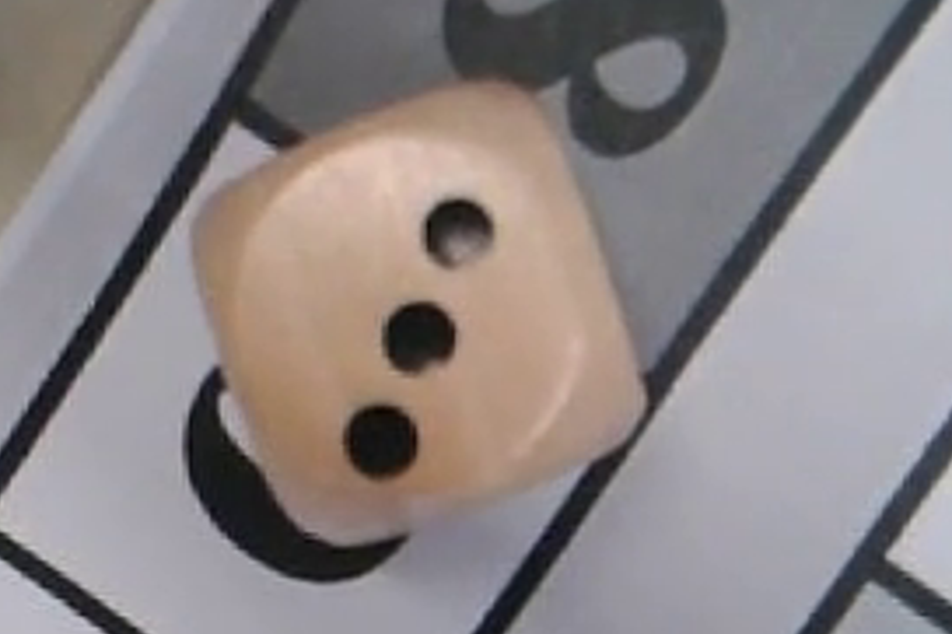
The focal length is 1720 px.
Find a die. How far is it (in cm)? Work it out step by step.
Pixel: (407, 292)
Endpoints: (345, 128), (483, 499)
Apparent span = sqrt((483 - 345)**2 + (499 - 128)**2) = 396 px
Actual span ~ 2.9 cm
Depth = focal length * actual span / apparent span = 1720 * 2.9 / 396 = 12.6 cm
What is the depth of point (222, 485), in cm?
15.9
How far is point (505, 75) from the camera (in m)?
0.151
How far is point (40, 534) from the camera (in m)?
0.162
